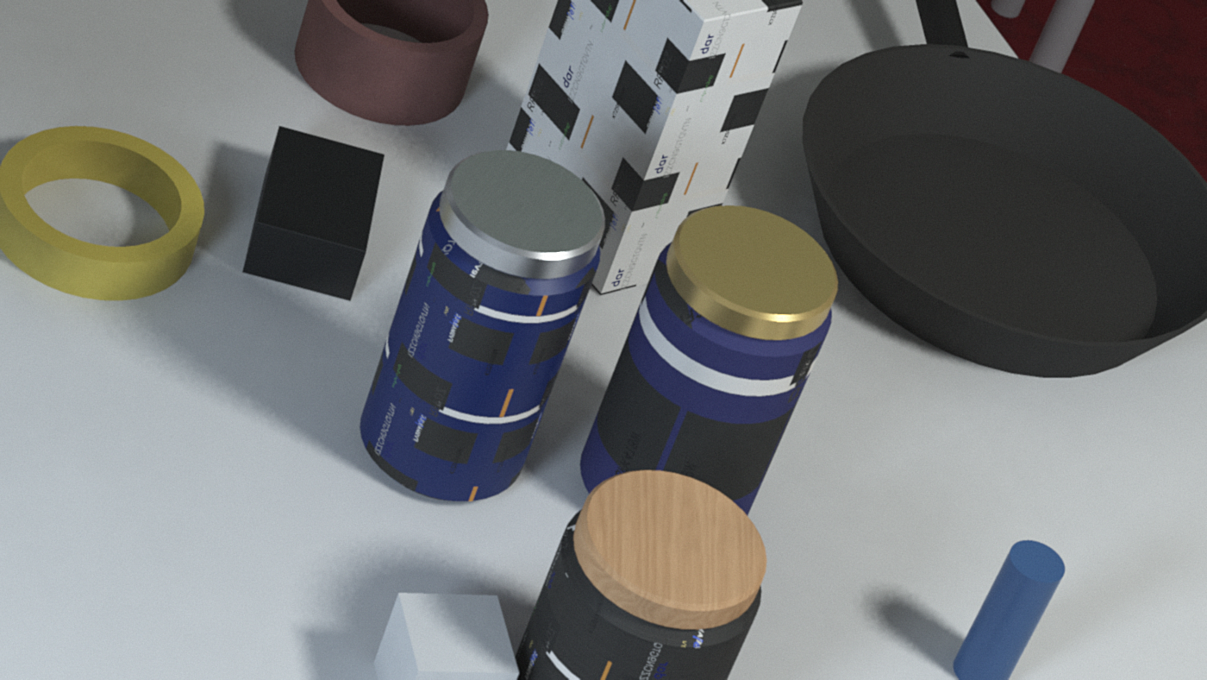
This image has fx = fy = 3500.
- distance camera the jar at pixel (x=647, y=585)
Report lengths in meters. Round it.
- 1.4 meters
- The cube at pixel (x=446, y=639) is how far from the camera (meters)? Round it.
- 1.5 meters
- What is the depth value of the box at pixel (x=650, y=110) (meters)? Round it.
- 1.7 meters
